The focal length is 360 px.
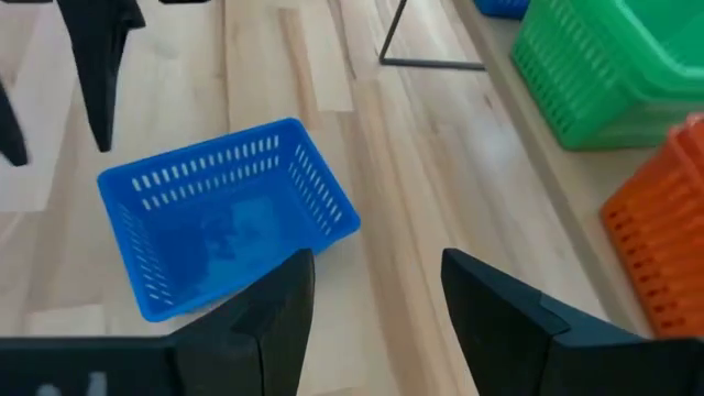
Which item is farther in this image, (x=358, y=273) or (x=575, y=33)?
(x=358, y=273)

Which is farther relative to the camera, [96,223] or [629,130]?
[96,223]

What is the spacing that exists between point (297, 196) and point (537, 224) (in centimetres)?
25.5

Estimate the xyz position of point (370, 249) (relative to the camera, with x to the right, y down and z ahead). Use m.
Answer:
(0.016, 0.044, 0.320)

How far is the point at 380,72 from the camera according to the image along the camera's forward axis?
439mm

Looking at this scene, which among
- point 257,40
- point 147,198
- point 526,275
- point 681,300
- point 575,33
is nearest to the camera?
point 681,300

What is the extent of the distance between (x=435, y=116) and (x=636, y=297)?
291mm

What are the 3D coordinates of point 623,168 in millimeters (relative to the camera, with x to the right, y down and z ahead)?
(169, -19, 221)

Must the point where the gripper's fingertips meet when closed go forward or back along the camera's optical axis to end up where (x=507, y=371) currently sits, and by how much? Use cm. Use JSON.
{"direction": "back", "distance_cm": 3.6}

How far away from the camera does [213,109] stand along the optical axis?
1.166ft

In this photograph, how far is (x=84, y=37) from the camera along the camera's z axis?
0.533 ft

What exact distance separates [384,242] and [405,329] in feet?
0.252

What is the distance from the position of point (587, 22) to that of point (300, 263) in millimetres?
198

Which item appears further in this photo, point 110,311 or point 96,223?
point 96,223

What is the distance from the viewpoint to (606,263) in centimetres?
18.5

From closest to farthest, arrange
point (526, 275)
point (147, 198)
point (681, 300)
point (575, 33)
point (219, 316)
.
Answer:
1. point (219, 316)
2. point (681, 300)
3. point (575, 33)
4. point (147, 198)
5. point (526, 275)

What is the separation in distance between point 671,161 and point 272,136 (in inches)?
10.09

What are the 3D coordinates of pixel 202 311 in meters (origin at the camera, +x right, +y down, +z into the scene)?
(-0.110, 0.083, 0.263)

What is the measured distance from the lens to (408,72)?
1.483 feet

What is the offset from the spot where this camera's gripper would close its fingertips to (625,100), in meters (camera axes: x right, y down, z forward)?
(0.124, -0.067, 0.066)

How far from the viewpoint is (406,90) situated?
17.07 inches

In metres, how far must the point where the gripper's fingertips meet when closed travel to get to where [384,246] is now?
0.218

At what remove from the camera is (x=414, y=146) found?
39.2 cm

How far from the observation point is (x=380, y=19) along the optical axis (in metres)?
0.492

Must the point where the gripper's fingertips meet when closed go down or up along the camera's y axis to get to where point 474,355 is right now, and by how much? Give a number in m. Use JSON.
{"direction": "down", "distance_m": 0.019}

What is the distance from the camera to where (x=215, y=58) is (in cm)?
38.8

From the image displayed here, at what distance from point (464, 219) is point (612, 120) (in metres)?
0.185
